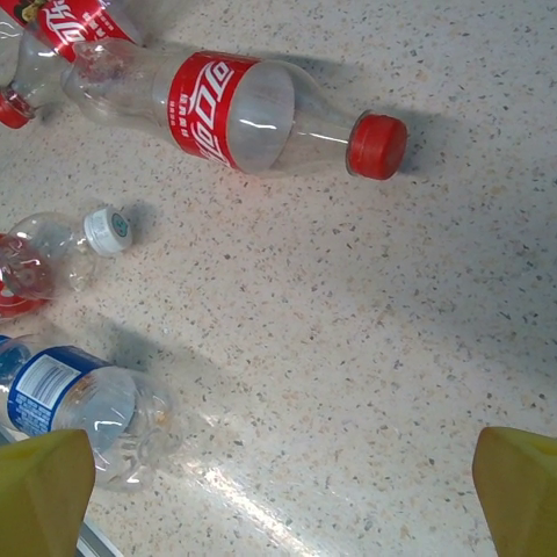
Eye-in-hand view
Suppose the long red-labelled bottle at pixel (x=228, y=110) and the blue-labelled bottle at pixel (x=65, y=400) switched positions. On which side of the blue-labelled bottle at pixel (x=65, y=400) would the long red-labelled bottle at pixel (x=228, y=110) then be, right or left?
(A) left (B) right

(A) left

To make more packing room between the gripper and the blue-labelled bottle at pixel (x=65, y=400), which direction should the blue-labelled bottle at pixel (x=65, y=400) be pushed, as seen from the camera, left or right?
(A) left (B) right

(A) left

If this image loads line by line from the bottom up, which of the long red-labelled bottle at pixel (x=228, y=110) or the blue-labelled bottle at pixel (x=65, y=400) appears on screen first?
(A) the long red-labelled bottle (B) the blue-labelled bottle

(B) the blue-labelled bottle

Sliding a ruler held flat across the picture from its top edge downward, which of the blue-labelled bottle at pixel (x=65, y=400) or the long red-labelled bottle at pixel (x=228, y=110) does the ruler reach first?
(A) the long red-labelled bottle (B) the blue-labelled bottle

(A) the long red-labelled bottle

